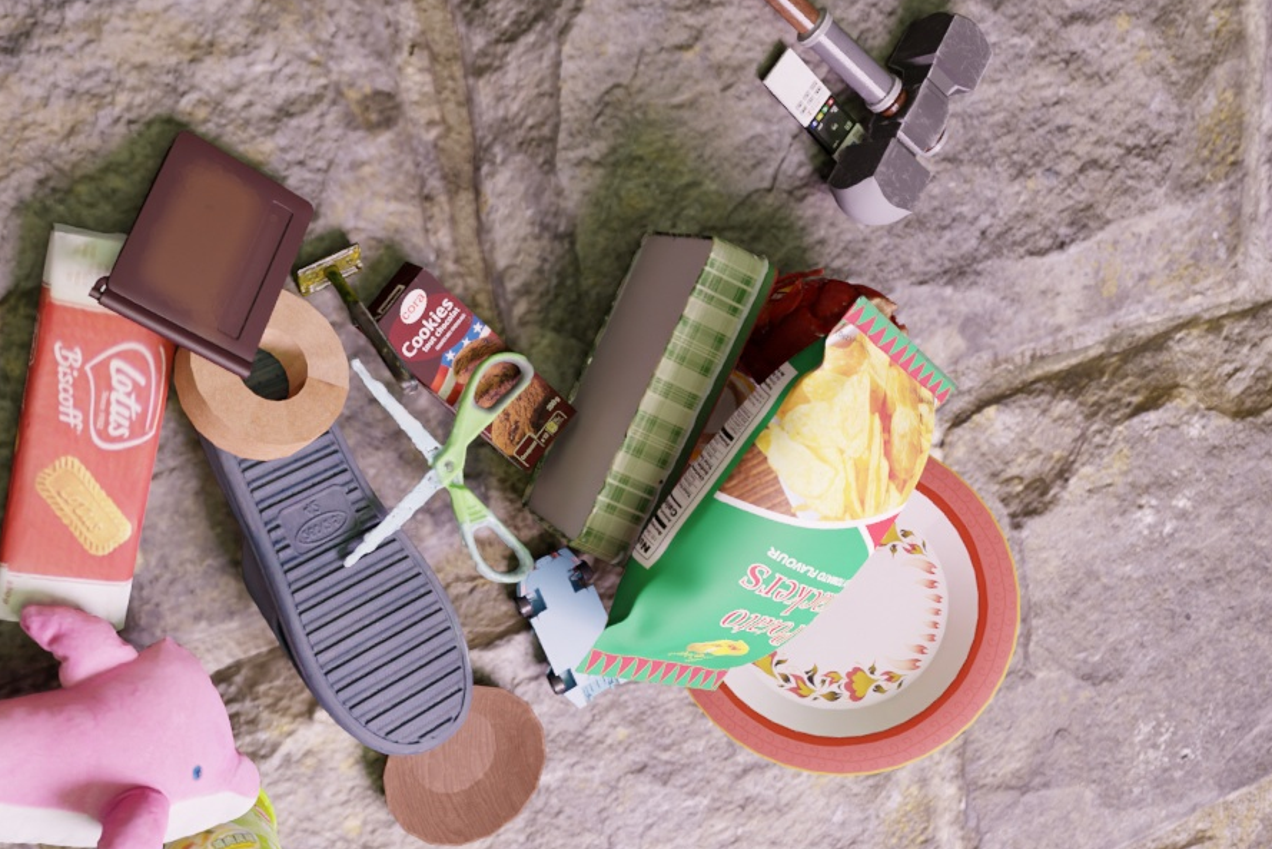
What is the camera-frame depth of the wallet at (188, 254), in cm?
71.0
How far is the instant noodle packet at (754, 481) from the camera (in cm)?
77.8
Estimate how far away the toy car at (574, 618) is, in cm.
89.1
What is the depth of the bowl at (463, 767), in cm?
88.5
